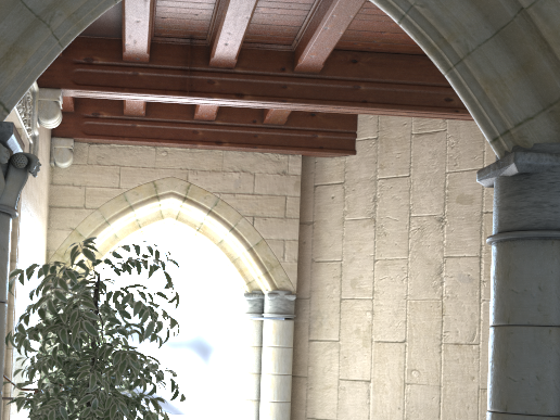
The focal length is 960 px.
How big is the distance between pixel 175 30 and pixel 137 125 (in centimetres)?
167

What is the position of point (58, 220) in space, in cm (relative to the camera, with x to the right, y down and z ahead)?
(-186, 8, 797)

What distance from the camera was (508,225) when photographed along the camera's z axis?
2.64 meters

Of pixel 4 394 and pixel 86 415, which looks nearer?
pixel 86 415

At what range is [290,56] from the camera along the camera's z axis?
6.79 m

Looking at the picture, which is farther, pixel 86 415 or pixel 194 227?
pixel 194 227

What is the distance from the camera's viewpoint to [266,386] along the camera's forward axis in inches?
317

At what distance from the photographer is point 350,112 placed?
6958mm

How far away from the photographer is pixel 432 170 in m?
7.88

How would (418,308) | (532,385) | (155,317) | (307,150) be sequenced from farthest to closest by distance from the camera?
(307,150) → (418,308) → (155,317) → (532,385)

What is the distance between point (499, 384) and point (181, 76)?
4.48m

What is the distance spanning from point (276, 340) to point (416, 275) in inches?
50.5

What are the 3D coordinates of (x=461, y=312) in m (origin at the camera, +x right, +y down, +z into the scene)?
(1.40, 0.79, 7.53)

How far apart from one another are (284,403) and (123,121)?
273 centimetres

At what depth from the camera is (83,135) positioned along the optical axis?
7975 millimetres

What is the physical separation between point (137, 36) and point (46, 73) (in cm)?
81

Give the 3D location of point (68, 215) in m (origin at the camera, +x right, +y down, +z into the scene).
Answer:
(-1.77, 0.04, 7.99)

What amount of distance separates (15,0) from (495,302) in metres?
1.49

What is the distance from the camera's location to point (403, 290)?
786 centimetres

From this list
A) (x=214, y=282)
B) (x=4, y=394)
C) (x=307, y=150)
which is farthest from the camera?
(x=214, y=282)

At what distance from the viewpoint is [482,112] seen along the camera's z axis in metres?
2.69

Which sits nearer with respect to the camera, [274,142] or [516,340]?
[516,340]

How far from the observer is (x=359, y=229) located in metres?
8.18
